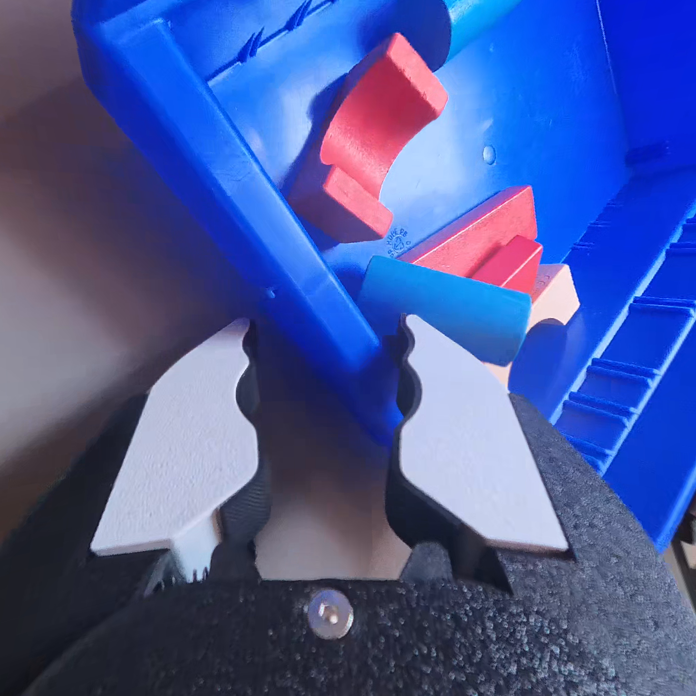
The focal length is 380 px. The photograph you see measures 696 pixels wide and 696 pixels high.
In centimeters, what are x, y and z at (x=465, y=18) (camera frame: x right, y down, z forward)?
(4.3, -12.2, 14.3)

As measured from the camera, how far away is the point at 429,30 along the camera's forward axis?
0.15m

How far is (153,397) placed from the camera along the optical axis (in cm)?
8.9

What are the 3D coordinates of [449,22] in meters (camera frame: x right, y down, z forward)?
(0.036, -0.118, 0.140)

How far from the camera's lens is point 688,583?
29.81 inches

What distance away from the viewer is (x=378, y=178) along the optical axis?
150 mm

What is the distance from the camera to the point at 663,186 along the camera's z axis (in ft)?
0.86

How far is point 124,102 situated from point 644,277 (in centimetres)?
24.8

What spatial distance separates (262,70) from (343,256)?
71mm

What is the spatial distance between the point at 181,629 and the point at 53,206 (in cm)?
11.9

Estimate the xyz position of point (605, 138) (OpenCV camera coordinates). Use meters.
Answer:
(0.168, -0.138, 0.259)

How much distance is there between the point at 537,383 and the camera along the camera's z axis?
20.0 cm

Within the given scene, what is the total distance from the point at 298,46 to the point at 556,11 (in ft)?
0.55

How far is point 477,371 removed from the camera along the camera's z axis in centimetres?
10.1

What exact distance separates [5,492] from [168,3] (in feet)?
0.46

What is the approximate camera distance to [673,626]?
54 millimetres

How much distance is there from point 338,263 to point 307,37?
0.265 feet

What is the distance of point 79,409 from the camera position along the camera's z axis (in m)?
0.12
